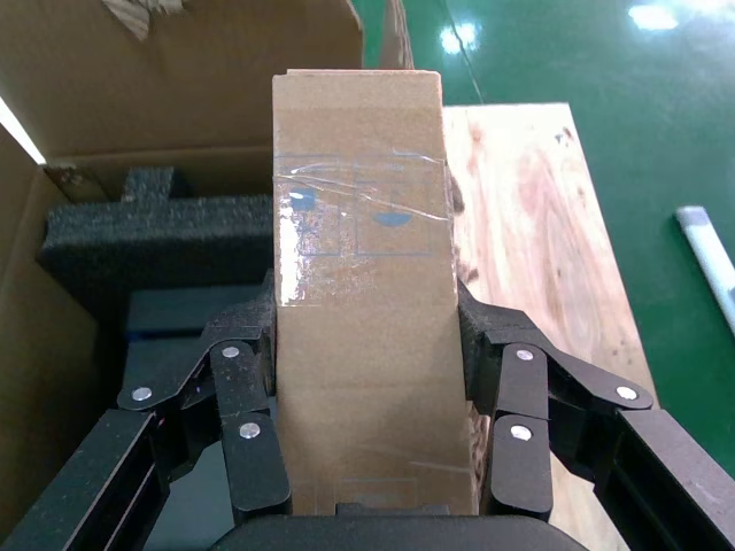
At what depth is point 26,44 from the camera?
1.078 ft

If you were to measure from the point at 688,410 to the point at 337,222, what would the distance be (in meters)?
1.192

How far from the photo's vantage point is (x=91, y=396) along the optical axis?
1.538 feet

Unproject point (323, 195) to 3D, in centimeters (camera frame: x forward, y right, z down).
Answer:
(14.8, -1.3, -2.4)

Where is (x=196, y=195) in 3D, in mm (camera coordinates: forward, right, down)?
(475, -165, -77)

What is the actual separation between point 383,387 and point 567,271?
1028 mm

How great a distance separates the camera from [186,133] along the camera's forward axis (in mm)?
418

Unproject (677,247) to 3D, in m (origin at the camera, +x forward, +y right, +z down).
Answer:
(1.272, 0.755, -0.068)

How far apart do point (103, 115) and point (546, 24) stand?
1.543 m

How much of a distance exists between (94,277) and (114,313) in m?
0.069

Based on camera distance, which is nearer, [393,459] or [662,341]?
[393,459]

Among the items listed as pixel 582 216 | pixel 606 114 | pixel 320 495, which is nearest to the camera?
pixel 320 495

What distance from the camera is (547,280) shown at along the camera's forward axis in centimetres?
106.8

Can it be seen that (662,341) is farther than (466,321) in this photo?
Yes

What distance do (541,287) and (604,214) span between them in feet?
1.265

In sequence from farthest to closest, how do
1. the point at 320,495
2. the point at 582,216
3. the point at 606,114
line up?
1. the point at 606,114
2. the point at 582,216
3. the point at 320,495

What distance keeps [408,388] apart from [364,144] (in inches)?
2.89

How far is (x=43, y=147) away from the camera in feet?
1.333

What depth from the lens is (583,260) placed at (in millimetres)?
1093

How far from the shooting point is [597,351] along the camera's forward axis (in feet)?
3.324

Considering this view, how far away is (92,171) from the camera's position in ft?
1.425

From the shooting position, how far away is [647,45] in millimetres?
1568

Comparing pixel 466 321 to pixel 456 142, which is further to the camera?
pixel 456 142
